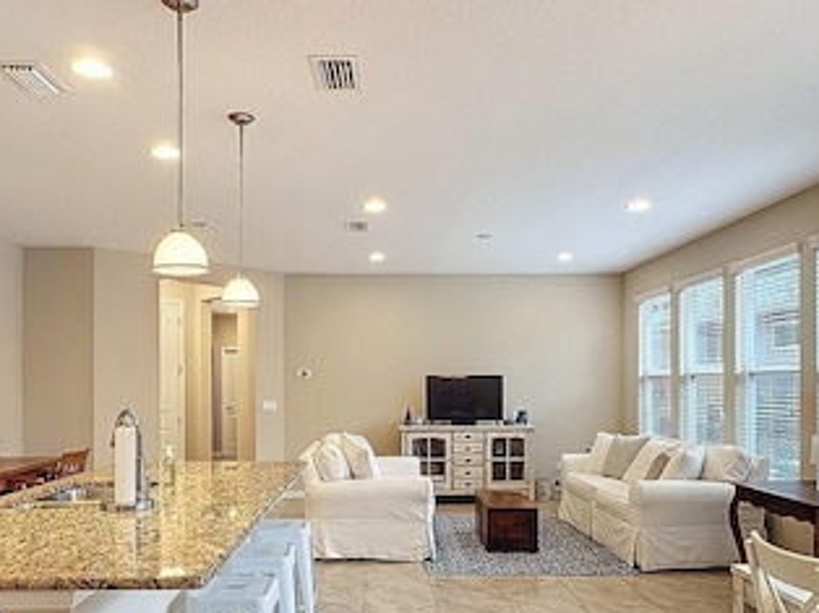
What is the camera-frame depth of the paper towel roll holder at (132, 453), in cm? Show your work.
Opposite edges: (127, 408), (131, 509)
Actual size across the view ~ 36.8 cm
Size in pixels = sqrt((131 - 127)**2 + (509 - 408)**2) = 101 px
Focal length ~ 750 px
Depth = focal length * actual size / size in pixels = 750 * 36.8 / 101 = 273.3 cm
